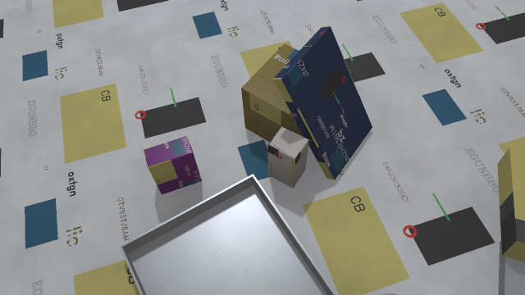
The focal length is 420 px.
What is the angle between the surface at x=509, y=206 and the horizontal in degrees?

90 degrees

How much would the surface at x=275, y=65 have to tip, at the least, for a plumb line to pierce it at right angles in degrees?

0 degrees

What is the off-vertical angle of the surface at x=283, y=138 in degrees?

90 degrees

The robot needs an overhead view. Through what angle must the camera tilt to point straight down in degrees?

33 degrees

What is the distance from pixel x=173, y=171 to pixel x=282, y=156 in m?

0.100 m

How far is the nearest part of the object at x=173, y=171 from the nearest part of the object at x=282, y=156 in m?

0.065 m

